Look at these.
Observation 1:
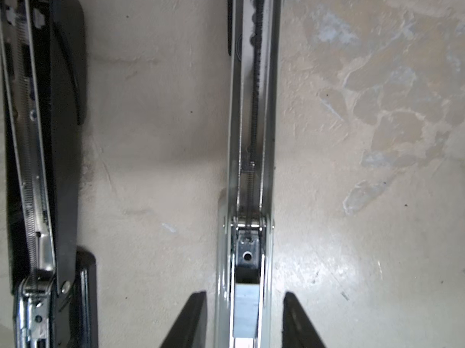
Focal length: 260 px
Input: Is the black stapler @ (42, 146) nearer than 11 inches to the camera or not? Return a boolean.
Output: True
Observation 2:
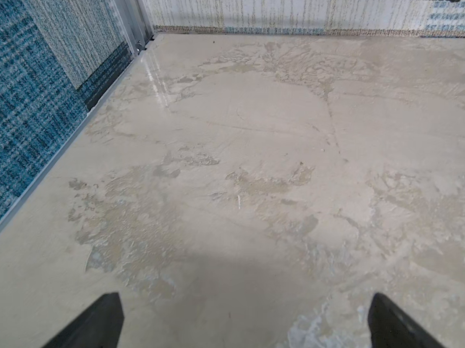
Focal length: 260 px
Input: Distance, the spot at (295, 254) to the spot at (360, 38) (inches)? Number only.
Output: 11.9
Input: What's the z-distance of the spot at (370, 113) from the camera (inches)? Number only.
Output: 9.8
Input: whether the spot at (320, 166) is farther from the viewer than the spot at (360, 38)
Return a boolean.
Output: False
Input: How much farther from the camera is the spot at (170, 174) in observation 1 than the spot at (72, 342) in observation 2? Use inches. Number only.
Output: 3.0
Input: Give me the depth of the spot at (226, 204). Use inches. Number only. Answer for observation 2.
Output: 8.2
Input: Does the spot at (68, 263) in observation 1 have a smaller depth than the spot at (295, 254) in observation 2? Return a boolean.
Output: True
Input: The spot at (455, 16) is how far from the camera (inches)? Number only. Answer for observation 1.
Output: 5.1
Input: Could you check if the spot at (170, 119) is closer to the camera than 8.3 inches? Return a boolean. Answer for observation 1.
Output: True
